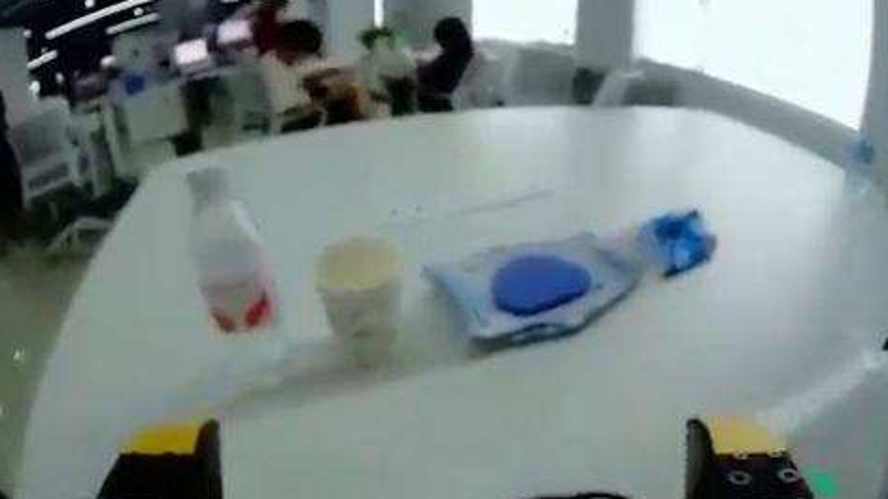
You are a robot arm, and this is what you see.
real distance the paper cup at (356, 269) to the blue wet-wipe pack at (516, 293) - 154 millimeters
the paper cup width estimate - 57 millimeters
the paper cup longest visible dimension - 100 millimeters
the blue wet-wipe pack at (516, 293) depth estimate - 372 millimeters
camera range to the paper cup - 302 millimeters
